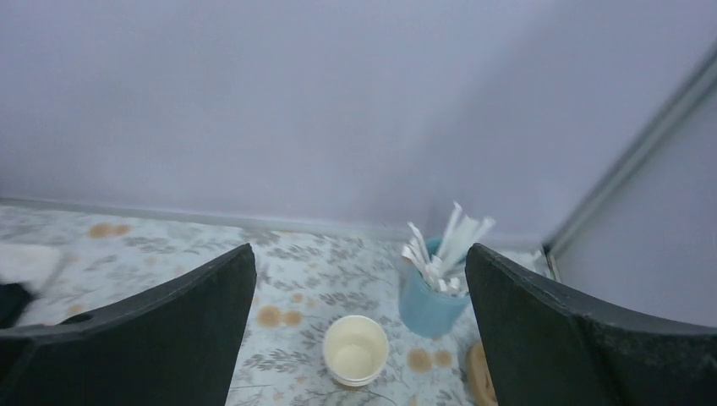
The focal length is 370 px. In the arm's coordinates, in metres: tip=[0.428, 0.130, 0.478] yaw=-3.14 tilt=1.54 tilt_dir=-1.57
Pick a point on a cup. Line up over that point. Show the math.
Cup: pixel (354, 337)
Spot straight below the gripper: below the picture
Error right in the picture: about 0.012 m
Error up in the picture: about 0.089 m
Picture right, in the arm's axes = (cos(yaw), sin(yaw)) = (cos(-3.14), sin(-3.14)) = (-1.000, -0.002)
Picture up, in the arm's axes = (-sin(yaw), cos(yaw)) = (0.002, -1.000)
Move = error right * picture right + error up * picture up = 0.012 * (-1.000, -0.002) + 0.089 * (0.002, -1.000) = (-0.012, -0.089) m
Target = tip + move = (0.428, 0.130) + (-0.012, -0.089) = (0.416, 0.041) m
Distance to move = sqrt((-0.012)^2 + (-0.089)^2) = 0.090 m
Lined up already (within 0.02 m)? 0.090 >= 0.02, so no
